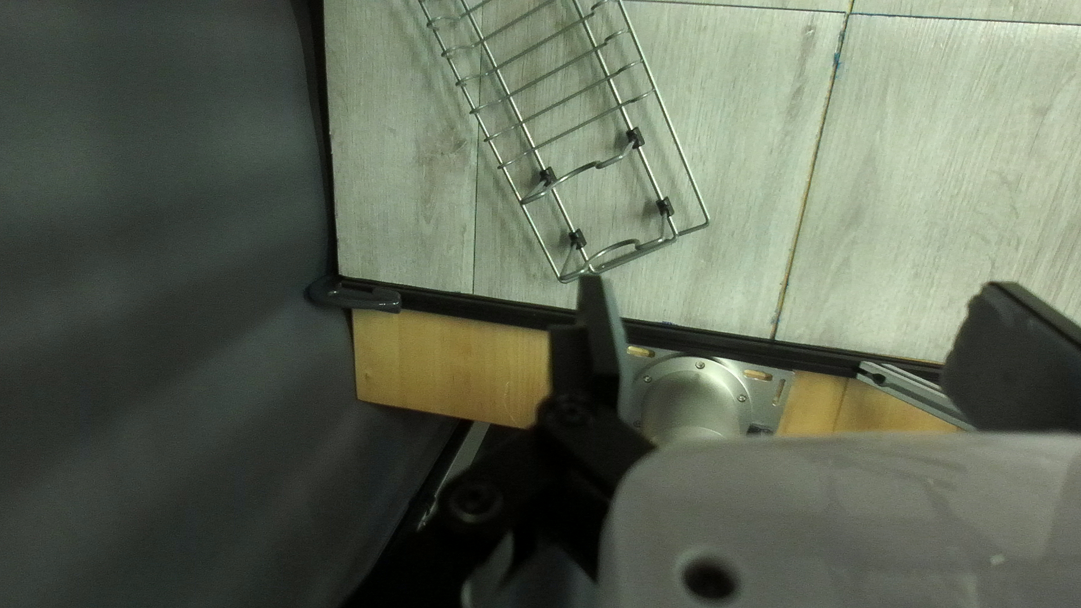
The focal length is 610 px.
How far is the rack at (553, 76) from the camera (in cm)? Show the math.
Actual size ~ 16.6 cm
Opposite edges: (488, 146), (653, 77)
Size in the image = sqrt((653 - 488)**2 + (146 - 77)**2) = 179 px
Depth = focal length * actual size / size in the image = 610 * 16.6 / 179 = 56.6 cm
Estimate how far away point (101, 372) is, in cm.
40.0
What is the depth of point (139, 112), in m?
0.43
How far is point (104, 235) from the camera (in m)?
0.40
